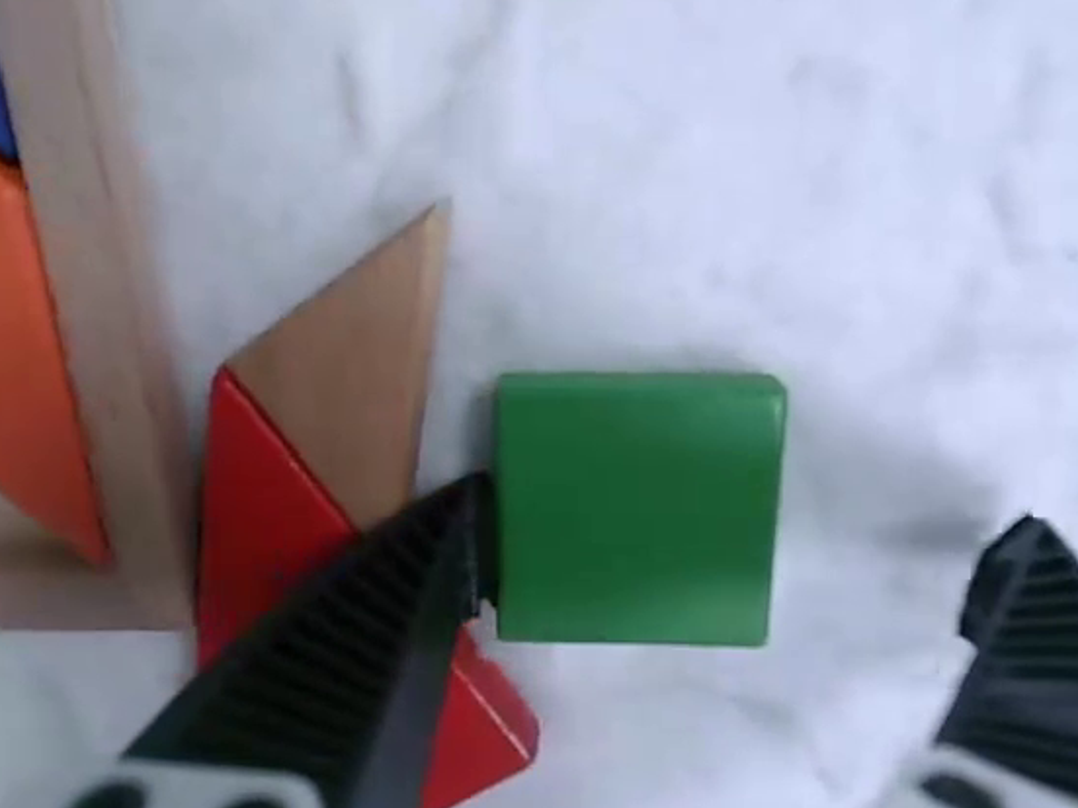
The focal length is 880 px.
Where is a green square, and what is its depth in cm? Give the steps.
Location: (633, 506)
Endpoints: (497, 510), (778, 510)
Size in the image = 778 - 497 = 281 px
True size ≈ 3.3 cm
Distance from the camera = focal length · true size / size in the image = 880 · 3.3 / 281 = 10.3 cm
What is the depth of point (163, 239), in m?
0.113
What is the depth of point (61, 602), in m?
0.120
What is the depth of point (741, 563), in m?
0.105
